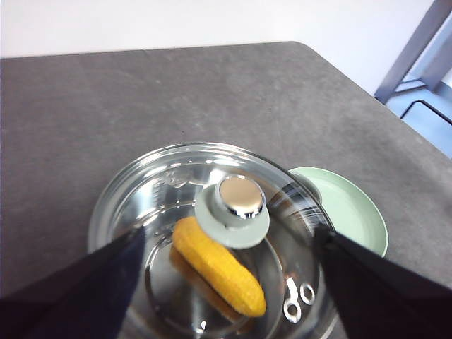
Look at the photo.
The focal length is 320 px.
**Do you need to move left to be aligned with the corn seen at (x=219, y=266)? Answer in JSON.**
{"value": true}

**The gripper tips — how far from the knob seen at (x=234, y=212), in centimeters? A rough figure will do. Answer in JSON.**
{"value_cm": 13}

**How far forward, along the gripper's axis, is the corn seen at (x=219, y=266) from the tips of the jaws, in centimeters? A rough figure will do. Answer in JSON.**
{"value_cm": 15}

